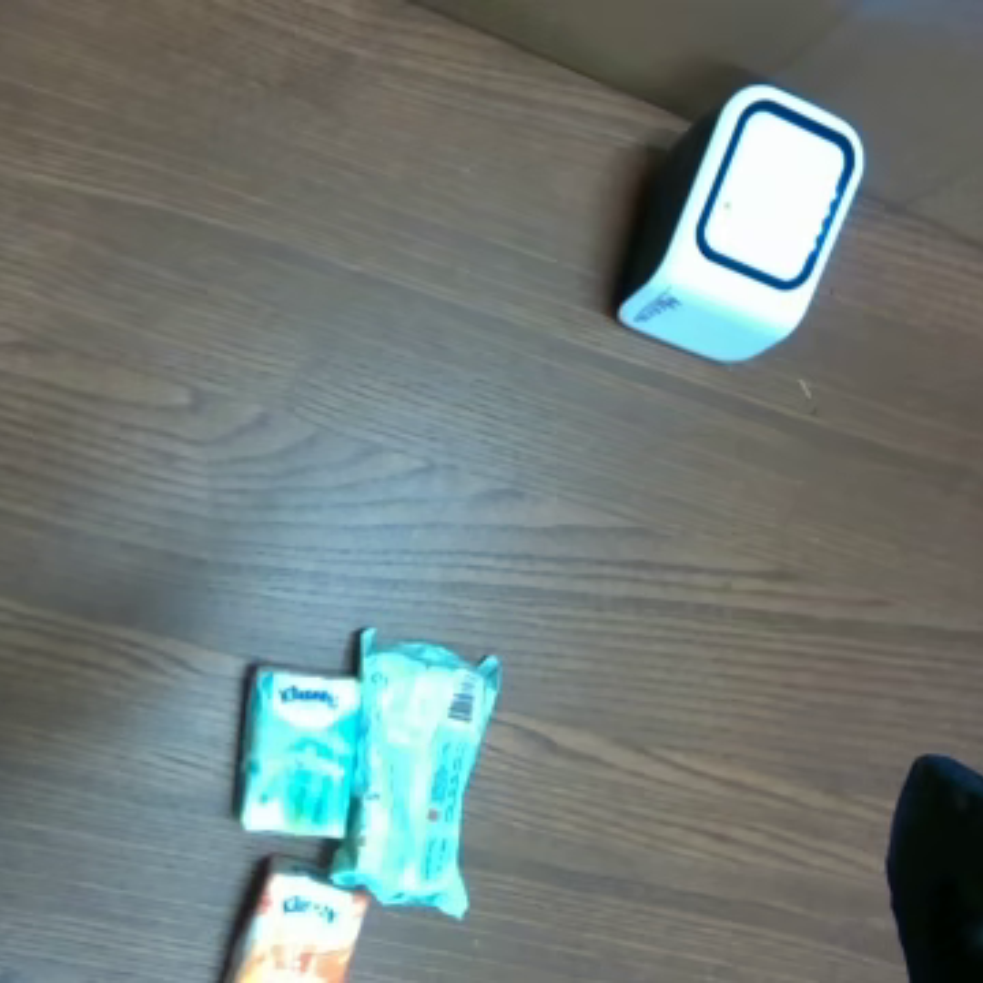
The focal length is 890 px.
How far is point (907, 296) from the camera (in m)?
0.574
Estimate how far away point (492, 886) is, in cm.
46.5
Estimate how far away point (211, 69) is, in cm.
46.9
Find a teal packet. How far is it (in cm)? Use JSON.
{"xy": [427, 692], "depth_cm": 44.3}
